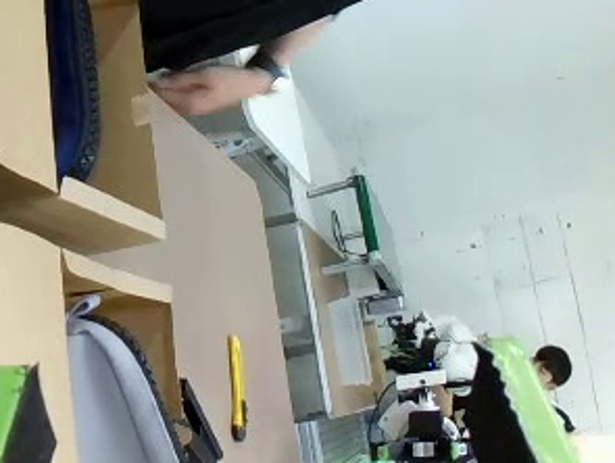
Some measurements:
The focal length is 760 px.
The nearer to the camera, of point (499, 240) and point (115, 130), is point (115, 130).
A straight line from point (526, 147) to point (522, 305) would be 2.7ft long.
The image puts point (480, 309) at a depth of 12.2ft.
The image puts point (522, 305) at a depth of 12.1ft.
